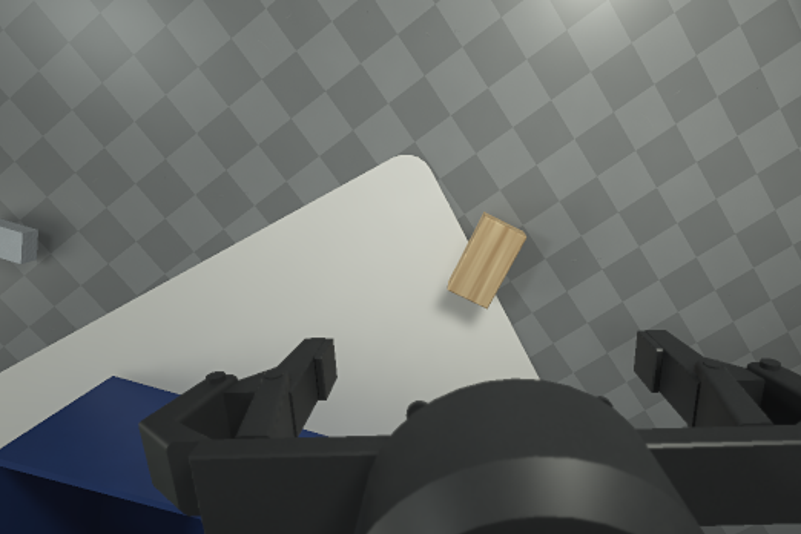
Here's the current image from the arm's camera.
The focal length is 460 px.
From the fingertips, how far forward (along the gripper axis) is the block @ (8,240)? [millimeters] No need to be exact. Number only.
156
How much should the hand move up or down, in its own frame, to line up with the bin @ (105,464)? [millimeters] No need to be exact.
down by 109
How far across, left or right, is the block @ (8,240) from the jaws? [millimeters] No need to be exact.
left by 296
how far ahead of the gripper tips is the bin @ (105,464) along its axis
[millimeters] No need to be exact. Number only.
88
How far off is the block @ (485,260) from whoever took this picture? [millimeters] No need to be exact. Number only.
280
